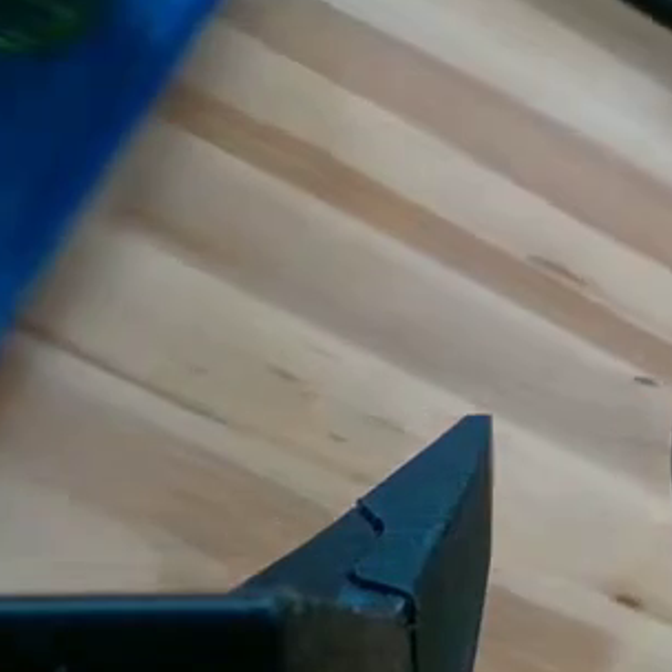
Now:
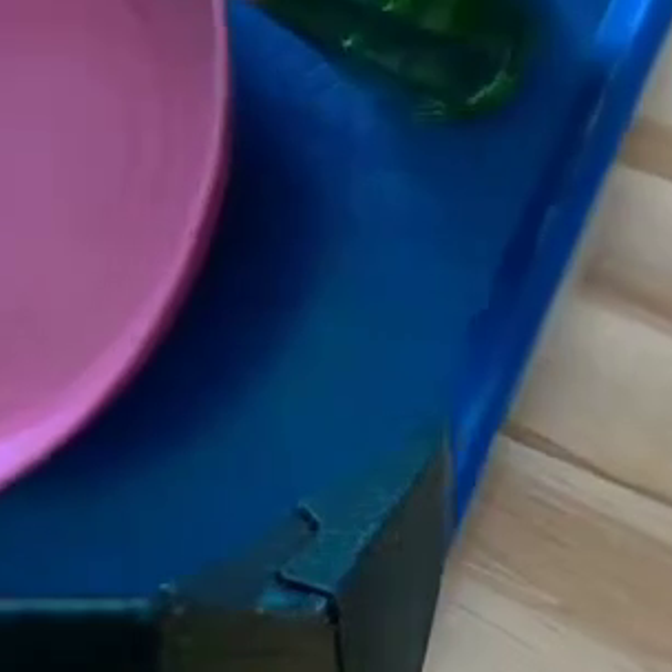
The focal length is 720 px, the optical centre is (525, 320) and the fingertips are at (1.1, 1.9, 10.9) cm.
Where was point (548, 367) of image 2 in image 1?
[68, 281]
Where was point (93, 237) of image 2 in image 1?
out of view
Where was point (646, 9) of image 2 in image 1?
out of view
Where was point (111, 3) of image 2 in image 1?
out of view
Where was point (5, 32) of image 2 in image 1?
out of view
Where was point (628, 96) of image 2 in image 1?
[166, 61]
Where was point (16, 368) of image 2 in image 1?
out of view
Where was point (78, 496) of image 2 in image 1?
out of view
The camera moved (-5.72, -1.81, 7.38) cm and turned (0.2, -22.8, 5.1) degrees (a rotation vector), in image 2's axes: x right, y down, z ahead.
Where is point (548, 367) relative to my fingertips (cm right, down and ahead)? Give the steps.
In image 1: (68, 281)
Lens distortion: small
Corrected for the turn = (68, 281) rotated by (-0.2, 22.8, -5.1) degrees = (402, 312)
Shift in x = 402 − 548 = -146 px
Pixels from centre = 402 − 525 = -123 px
Depth = (focal length × move right − pixels from centre × move ahead) ÷ shift = (720 × (-5.72) − (-123) × 7.38) ÷ (-146) = (-4118.4 − (-907.74)) ÷ (-146) = -3210.66 ÷ (-146) = 22.0 cm
Right of the camera = (x − centre x) × depth ÷ focal length = (548 − 525) × 22.0 ÷ 720 = 0.7 cm
Down from the camera = (y − centre y) × depth ÷ focal length = (367 − 320) × 22.0 ÷ 720 = 1.4 cm
From the fingertips = (right, down, depth) − fingertips = (0.7, 1.4, 22.0) − (1.1, 1.9, 10.9) = (-0.4, -0.5, 11.1) cm
Is that point where the fingertips would close? no
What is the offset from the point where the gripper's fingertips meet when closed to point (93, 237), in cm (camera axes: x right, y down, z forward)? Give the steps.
In image 1: out of view, so can't triangulate
Estimated depth ≈ 23.0 cm
Right of the camera ≈ -14.0 cm
Down from the camera ≈ -2.7 cm
From the fingertips = (right, down, depth) − fingertips = (-14.0, -2.7, 23.0) − (1.1, 1.9, 10.9) = (-15.1, -4.6, 12.1) cm
Is that point where the fingertips would close? no
